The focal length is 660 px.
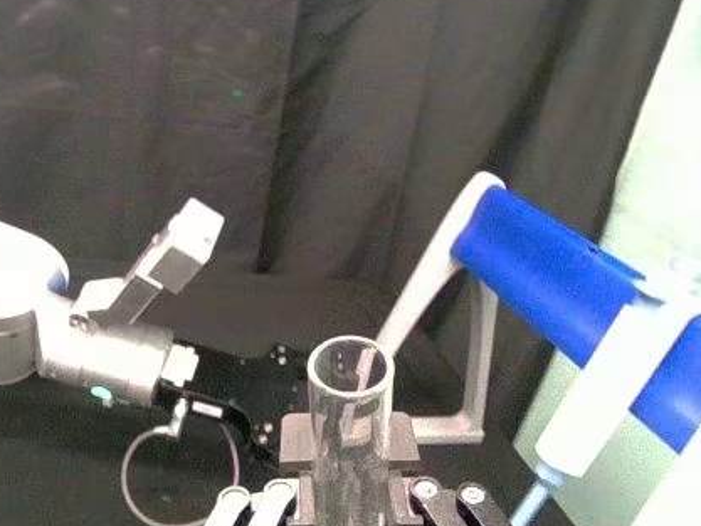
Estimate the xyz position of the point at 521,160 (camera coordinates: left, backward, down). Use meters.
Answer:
(-0.243, -0.959, -0.148)

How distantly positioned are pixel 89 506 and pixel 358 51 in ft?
2.01

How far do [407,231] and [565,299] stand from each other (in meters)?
0.52

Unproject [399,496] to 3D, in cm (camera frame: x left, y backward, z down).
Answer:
(-1.2, -16.8, 5.7)

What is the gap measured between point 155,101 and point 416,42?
34.3 cm

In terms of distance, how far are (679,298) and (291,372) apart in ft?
0.87

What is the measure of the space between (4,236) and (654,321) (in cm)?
43.2

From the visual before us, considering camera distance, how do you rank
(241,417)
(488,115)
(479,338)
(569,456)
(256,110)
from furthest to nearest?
(488,115) > (256,110) > (479,338) > (241,417) > (569,456)

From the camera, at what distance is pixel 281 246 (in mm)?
952

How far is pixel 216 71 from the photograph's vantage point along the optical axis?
0.80 m

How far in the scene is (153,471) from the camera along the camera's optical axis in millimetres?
540

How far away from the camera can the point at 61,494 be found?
1.619ft

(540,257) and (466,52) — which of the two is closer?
(540,257)

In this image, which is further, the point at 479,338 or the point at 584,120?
the point at 584,120

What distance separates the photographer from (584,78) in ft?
3.01

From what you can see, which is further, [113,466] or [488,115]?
[488,115]

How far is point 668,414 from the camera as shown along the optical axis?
15.00 inches

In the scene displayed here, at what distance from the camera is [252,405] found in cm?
47.0

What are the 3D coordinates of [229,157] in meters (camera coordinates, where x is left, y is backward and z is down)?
(0.159, -0.851, -0.139)

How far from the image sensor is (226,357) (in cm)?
49.0

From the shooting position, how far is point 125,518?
491 millimetres

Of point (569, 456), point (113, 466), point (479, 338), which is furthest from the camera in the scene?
point (479, 338)

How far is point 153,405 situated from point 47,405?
170 mm
